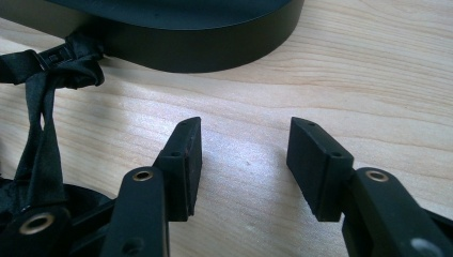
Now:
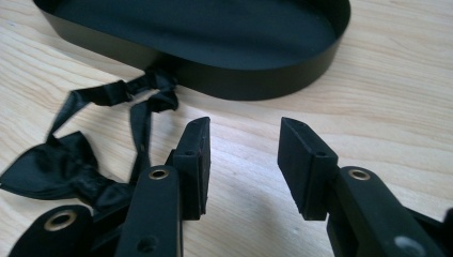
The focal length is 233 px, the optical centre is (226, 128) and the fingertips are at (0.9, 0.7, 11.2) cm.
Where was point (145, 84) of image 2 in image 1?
[68, 55]
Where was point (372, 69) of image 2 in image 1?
[340, 33]
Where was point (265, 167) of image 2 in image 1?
[216, 151]
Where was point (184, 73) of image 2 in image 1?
[115, 39]
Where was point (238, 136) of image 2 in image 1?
[183, 115]
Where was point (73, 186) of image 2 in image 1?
out of view
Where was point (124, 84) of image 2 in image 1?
[36, 55]
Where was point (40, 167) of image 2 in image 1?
out of view
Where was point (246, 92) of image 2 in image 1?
[196, 62]
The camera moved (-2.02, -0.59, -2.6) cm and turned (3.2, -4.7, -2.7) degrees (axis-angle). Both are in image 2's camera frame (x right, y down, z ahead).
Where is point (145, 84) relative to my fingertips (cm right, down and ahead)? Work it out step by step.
In image 1: (68, 55)
Lens distortion: small
With the camera's turn undone = (68, 55) rotated by (-3.2, 4.7, 2.7) degrees = (100, 66)
Shift in x = 100 - 145 = -45 px
Pixels from centre = 100 - 226 = -126 px
Depth = (focal length * move right - pixels from centre * move ahead) / shift = (233 * (-2.02) - (-126) * (-2.6)) / (-45) = (-470.66 - 327.6) / (-45) = -798.26 / (-45) = 17.7 cm
Right of the camera = (x - centre x) * depth / focal length = (145 - 226) * 17.7 / 233 = -6.2 cm
Down from the camera = (y - centre y) * depth / focal length = (84 - 128) * 17.7 / 233 = -3.3 cm
From the fingertips = (right, down, depth) - fingertips = (-6.2, -3.3, 17.7) - (0.9, 0.7, 11.2) = (-7.1, -4.0, 6.5) cm
Would closing now pinch that exact spot? no
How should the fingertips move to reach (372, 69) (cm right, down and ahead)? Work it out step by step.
In image 1: (340, 33)
Lens distortion: small
With the camera's turn undone = (340, 33) rotated by (-3.2, 4.7, 2.7) degrees = (366, 50)
Shift in y = 50 - 69 = -19 px
Pixels from centre = 50 - 128 = -78 px
Depth = (focal length * move down - pixels from centre * move ahead) / shift = (233 * (-0.59) - (-78) * (-2.6)) / (-19) = (-137.47 - 202.8) / (-19) = -340.27 / (-19) = 17.9 cm
Right of the camera ≈ 11.4 cm
Down from the camera ≈ -4.6 cm
From the fingertips = (right, down, depth) - fingertips = (11.4, -4.6, 17.9) - (0.9, 0.7, 11.2) = (10.5, -5.3, 6.7) cm
Would closing now pinch that exact spot? no
